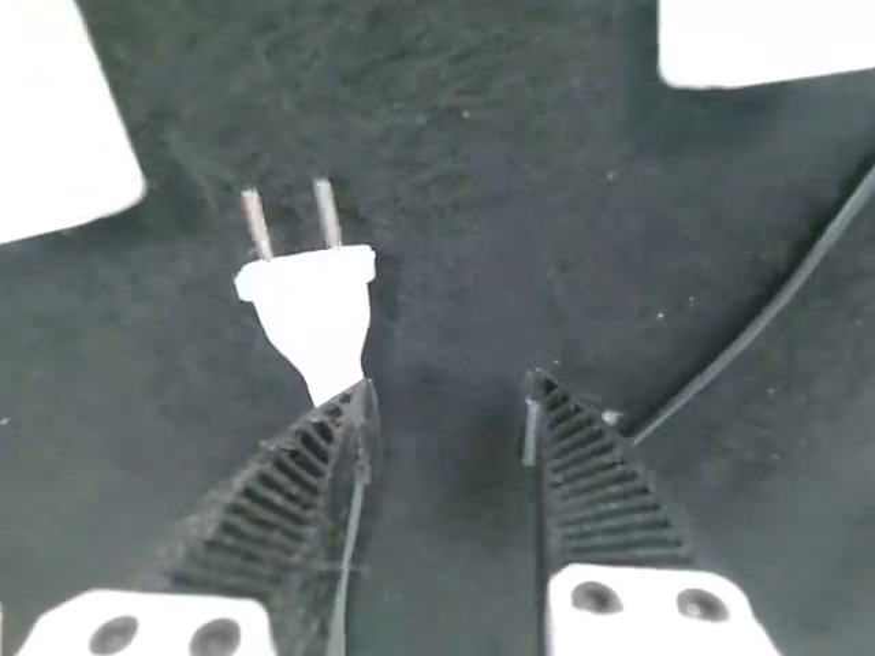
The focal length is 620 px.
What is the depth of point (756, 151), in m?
0.12
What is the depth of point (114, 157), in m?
0.10
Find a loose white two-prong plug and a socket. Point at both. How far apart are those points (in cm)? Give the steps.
Loose white two-prong plug: at (312, 308), depth ≈ 12.3 cm
Socket: at (55, 123), depth ≈ 9.8 cm
Offset in the image plane ≈ 4.6 cm
Depth offset = 12.3 - 9.8 = 2.5 cm
Straight-line distance = sqrt(offset in the image plane^2 + depth offset^2) = sqrt(4.6^2 + 2.5^2) = 5.2 cm
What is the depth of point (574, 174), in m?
0.12
